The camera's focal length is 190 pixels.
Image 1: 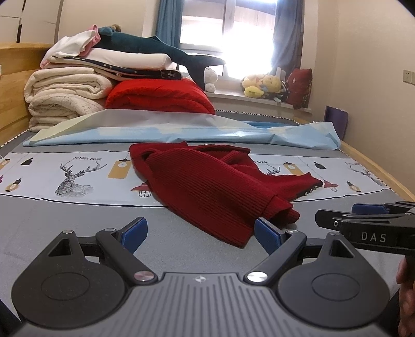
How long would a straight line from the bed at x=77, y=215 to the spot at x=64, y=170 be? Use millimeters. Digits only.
249
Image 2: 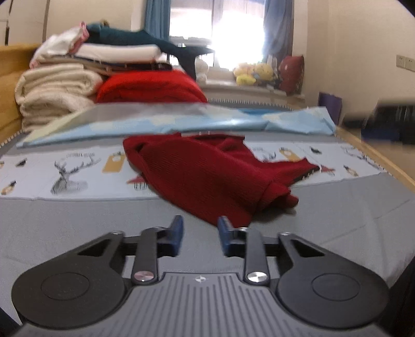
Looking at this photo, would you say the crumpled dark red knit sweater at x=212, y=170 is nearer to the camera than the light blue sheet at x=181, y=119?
yes
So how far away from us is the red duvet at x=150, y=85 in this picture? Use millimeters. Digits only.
810
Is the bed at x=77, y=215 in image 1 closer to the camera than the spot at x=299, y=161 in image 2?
yes
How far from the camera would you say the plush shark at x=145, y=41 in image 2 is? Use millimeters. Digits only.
879
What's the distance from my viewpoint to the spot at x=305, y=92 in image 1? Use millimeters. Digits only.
1369
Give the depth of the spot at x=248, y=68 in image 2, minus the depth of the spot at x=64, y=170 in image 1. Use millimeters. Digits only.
916
